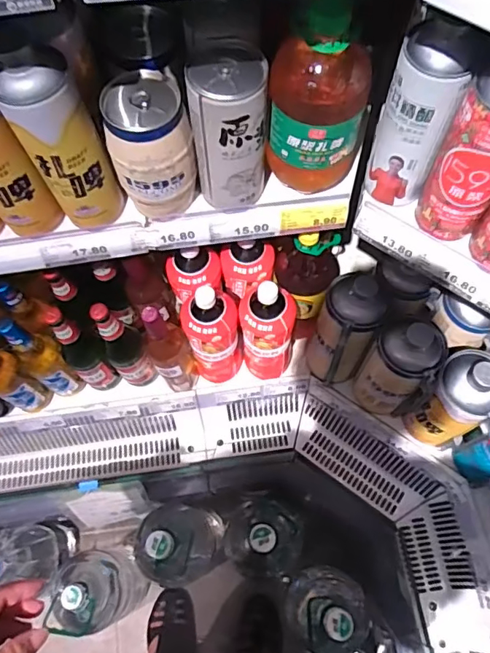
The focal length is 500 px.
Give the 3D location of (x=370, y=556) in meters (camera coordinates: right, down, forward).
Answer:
(0.252, 0.462, 1.000)

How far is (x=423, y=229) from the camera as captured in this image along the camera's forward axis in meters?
0.649

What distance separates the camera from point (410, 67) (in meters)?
0.497

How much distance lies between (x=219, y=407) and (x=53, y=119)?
2.224 ft

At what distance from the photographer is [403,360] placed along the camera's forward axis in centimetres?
78.2

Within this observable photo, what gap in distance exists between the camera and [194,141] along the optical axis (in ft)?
1.894

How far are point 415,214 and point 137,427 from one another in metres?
0.666

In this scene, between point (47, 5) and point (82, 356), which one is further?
point (82, 356)

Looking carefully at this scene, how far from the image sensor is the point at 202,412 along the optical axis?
1.035 meters

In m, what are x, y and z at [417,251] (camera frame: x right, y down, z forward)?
(0.228, -0.100, 0.659)

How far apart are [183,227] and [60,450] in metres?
0.636

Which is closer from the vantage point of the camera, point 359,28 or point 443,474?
point 359,28

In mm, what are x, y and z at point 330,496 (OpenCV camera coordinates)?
(181, 360, 1052)

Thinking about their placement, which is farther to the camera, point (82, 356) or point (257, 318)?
point (82, 356)

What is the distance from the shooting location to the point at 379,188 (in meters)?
0.648

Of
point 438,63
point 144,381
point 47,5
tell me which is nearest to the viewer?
point 47,5

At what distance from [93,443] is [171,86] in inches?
29.66

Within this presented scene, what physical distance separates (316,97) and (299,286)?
13.46 inches

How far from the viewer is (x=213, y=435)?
3.403 ft

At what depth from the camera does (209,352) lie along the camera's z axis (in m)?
0.843

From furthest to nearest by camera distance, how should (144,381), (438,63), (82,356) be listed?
(144,381)
(82,356)
(438,63)

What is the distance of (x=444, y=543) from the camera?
0.948 metres

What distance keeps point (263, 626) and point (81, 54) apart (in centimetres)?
118.8
